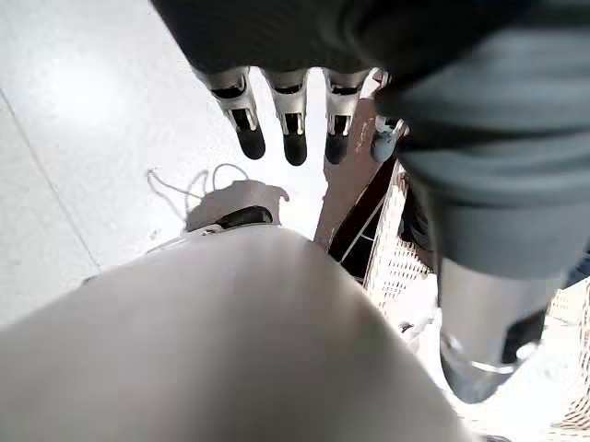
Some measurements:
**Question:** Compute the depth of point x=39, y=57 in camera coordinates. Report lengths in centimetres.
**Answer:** 48.3 cm

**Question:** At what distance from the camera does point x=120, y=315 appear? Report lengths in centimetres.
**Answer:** 17.8 cm

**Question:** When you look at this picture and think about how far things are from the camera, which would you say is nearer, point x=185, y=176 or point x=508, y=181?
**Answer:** Point x=508, y=181

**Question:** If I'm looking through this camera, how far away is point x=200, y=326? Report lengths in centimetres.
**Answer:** 15.5 cm

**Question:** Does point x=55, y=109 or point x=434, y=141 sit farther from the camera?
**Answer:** Point x=55, y=109

